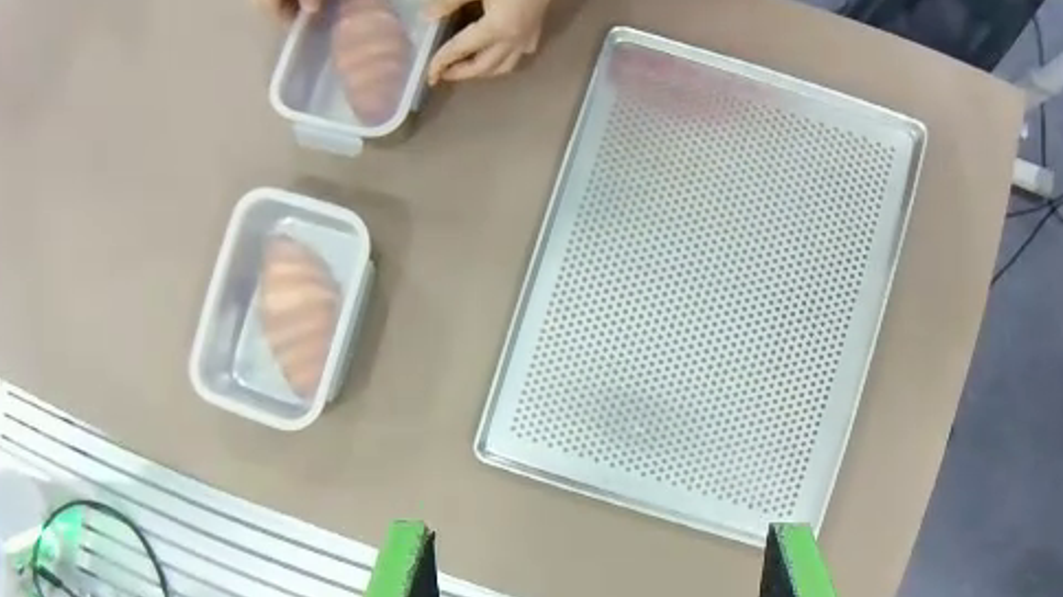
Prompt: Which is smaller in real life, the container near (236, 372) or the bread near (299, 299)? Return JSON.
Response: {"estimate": "bread"}

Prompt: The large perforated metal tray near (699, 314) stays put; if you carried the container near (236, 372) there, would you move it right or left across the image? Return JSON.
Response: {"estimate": "right"}

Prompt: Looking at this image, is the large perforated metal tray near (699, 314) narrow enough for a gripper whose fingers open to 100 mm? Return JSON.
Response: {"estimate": false}

